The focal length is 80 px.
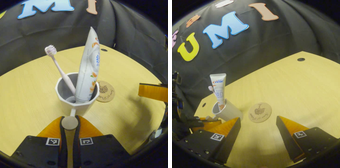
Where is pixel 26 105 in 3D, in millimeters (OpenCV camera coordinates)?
(-177, 78, 180)

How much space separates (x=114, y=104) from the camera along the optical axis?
0.789 ft

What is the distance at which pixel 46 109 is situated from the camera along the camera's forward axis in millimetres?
190

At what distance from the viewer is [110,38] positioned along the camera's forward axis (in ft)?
2.337

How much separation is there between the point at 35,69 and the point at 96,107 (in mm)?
326

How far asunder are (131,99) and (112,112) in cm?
11.7

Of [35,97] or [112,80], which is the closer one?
[35,97]

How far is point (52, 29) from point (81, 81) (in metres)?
0.490

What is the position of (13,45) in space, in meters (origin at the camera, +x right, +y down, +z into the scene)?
(-0.385, -0.267, 0.244)

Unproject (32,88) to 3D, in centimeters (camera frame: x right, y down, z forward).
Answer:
(-18.5, 1.8, 22.8)

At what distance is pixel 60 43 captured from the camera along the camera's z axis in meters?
0.451

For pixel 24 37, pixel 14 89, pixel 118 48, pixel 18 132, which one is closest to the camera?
pixel 18 132

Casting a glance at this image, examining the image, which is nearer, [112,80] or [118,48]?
[112,80]

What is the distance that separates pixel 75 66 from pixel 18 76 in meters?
0.285

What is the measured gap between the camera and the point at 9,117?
0.130 m

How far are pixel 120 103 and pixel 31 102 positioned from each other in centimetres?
30.5

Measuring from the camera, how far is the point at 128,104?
0.812 feet

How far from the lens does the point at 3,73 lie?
289 mm

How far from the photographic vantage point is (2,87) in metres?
0.195

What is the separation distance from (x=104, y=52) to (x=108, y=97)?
425 mm

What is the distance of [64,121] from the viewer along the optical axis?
3.91 inches

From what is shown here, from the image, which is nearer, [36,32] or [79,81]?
[79,81]

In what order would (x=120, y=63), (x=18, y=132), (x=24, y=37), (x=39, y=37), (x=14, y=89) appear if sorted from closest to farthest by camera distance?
(x=18, y=132), (x=14, y=89), (x=24, y=37), (x=39, y=37), (x=120, y=63)
